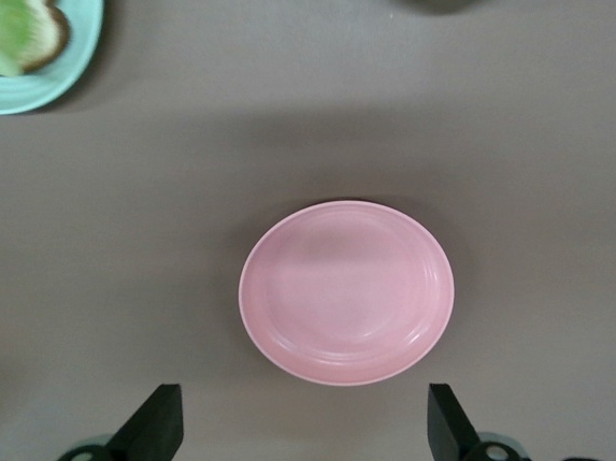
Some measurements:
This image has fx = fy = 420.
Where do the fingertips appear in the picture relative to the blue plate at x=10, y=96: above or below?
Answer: Below
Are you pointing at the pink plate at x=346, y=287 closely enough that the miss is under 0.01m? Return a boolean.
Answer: False
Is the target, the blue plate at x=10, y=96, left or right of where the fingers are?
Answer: Left
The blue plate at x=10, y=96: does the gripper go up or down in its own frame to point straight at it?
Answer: Up
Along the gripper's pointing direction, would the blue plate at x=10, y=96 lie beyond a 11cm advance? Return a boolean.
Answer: True
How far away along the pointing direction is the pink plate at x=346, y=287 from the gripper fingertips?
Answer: 24.0cm
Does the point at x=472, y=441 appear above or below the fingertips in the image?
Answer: Below
